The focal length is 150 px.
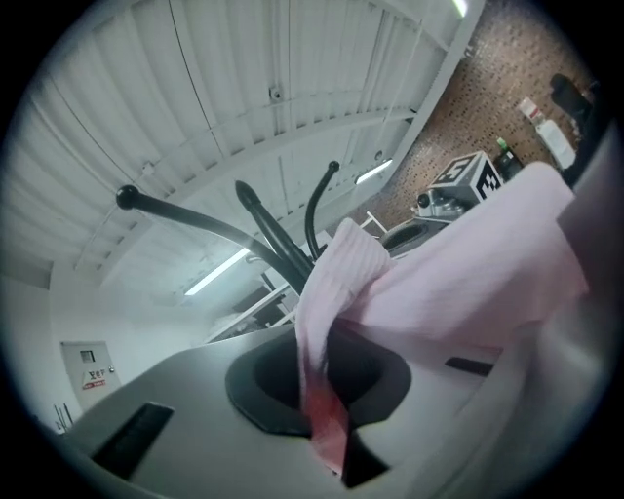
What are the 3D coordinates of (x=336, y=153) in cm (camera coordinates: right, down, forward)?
(37.7, -150.8, 209.2)

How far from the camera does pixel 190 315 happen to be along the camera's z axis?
2.18m

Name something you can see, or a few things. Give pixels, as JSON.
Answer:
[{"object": "cloth", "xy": [318, 314]}]

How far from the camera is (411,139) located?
2446 millimetres

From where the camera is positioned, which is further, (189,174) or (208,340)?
(208,340)

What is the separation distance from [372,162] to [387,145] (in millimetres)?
505

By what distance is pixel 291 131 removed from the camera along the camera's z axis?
130.0cm

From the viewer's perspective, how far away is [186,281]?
1.99 m

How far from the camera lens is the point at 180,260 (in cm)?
160.6

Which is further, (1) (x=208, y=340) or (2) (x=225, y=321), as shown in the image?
(2) (x=225, y=321)

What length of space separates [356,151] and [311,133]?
1.37m

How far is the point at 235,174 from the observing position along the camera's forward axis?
1153 millimetres

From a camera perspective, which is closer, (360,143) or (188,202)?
(188,202)

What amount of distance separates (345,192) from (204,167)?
278.4 cm

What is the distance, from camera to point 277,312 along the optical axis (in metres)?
3.45

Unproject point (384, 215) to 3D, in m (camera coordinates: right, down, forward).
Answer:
(2.467, -1.105, 4.723)

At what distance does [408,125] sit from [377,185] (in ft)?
6.43

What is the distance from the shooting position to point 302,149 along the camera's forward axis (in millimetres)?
1636
